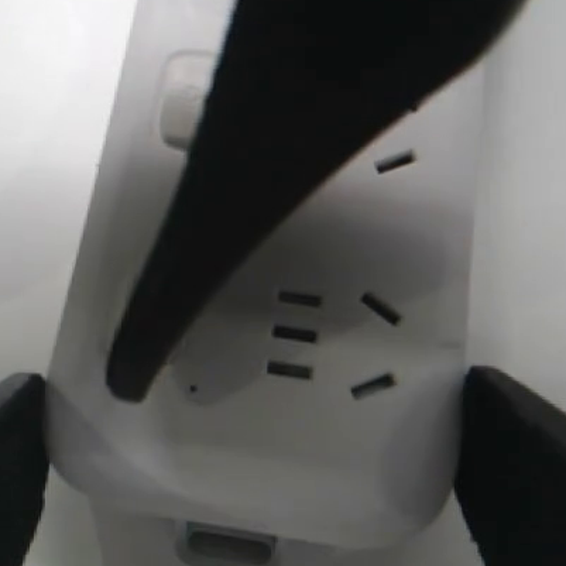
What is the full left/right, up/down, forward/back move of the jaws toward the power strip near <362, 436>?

1.7 centimetres to the right / 0.6 centimetres up / 0.4 centimetres back

